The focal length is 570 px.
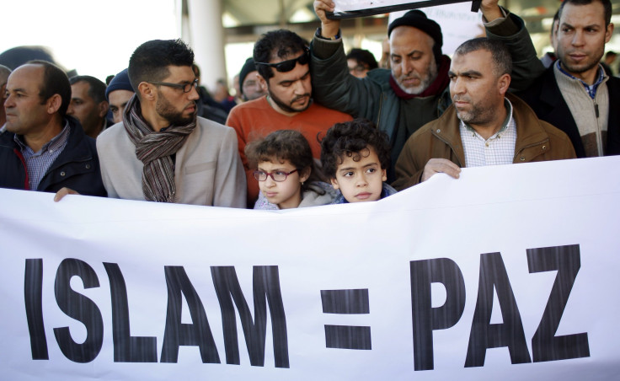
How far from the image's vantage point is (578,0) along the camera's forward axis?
134 inches

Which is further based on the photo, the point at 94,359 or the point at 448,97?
the point at 448,97

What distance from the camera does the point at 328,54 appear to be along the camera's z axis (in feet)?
10.9

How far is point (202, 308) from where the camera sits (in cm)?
256

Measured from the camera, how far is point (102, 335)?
261 centimetres

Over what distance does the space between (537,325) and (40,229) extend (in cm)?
228

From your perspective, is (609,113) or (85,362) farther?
(609,113)

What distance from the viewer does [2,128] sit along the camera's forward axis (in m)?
3.42

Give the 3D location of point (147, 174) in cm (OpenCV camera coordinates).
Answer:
(-82, -8, 288)

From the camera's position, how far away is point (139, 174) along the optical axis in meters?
2.99

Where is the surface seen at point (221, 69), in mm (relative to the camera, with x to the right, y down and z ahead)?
(-2263, -3079, 14539)

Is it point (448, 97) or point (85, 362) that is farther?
point (448, 97)

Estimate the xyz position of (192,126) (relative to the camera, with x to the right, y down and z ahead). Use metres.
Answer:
(-0.63, -0.34, 3.06)

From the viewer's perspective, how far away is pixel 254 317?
8.26 feet

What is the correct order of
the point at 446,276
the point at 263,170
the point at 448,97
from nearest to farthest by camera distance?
the point at 446,276
the point at 263,170
the point at 448,97

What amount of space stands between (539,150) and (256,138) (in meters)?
1.52

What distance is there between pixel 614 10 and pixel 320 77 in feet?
38.8

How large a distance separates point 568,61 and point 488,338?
1853 millimetres

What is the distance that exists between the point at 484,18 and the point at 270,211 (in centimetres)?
168

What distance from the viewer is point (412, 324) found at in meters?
2.41

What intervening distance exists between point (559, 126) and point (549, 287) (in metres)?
1.25

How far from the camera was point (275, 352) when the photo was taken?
8.14 ft

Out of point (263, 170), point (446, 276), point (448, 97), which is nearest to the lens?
point (446, 276)
